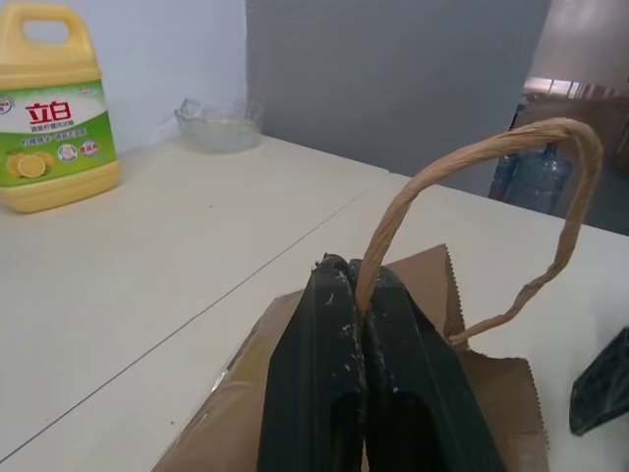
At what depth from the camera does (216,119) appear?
2.535 ft

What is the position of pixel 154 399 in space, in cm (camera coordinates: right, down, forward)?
(-11.2, 11.3, 27.0)

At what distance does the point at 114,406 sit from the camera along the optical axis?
26.3cm

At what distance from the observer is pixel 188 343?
0.32 meters

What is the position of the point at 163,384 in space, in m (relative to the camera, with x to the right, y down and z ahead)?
(-0.110, 0.106, 0.281)

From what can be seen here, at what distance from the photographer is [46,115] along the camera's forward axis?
44.0 cm

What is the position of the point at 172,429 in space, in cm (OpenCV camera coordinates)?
(-9.4, 12.5, 25.4)

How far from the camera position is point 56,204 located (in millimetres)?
486

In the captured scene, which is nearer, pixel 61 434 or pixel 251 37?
pixel 61 434

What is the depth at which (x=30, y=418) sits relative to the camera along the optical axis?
0.25 metres

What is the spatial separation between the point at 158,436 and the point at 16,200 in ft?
1.23

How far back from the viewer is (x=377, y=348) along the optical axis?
2.45 inches

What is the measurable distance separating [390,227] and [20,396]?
0.31 metres

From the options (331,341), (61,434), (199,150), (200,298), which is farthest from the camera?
(199,150)

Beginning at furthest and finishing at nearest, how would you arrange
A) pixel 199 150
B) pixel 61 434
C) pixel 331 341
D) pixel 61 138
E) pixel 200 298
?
pixel 199 150, pixel 61 138, pixel 200 298, pixel 61 434, pixel 331 341

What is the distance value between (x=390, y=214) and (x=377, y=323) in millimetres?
23

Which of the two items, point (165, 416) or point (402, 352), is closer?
point (402, 352)

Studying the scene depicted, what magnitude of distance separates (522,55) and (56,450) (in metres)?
0.73

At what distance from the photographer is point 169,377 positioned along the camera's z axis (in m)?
0.29

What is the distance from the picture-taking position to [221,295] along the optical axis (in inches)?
14.50

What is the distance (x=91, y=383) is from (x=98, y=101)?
0.36m

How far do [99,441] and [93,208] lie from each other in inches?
13.17
